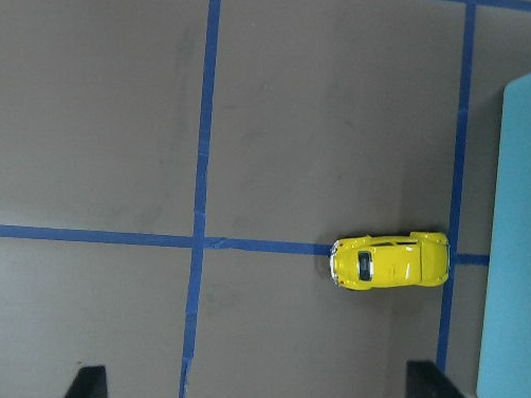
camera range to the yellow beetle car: 16 inches.
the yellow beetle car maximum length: 4 inches.
